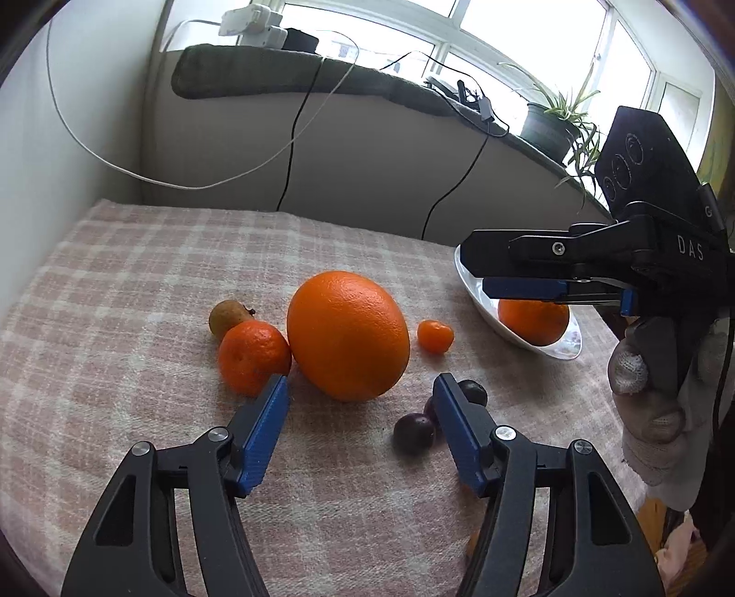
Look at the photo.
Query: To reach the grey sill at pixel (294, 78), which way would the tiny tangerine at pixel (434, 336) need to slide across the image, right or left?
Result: left
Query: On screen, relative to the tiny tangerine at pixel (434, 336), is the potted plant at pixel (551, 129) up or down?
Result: up
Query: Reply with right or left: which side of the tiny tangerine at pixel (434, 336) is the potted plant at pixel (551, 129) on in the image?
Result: right
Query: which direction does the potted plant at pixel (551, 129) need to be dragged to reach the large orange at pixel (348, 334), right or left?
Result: left
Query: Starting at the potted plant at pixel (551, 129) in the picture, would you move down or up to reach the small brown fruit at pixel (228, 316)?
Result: down
